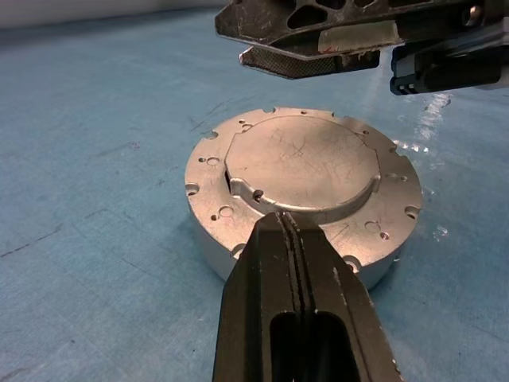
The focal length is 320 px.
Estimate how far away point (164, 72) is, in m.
0.324
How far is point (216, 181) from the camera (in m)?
0.128
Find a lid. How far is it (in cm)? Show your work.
Position in the image: (302, 163)
Endpoints: (185, 189), (422, 203)
Apparent size = sqrt((422 - 185)^2 + (203 - 189)^2) = 237 px
True size ≈ 9.2 cm
Distance from the camera = focal length * true size / apparent size = 320 * 9.2 / 237 = 12.4 cm
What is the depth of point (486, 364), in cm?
10.8
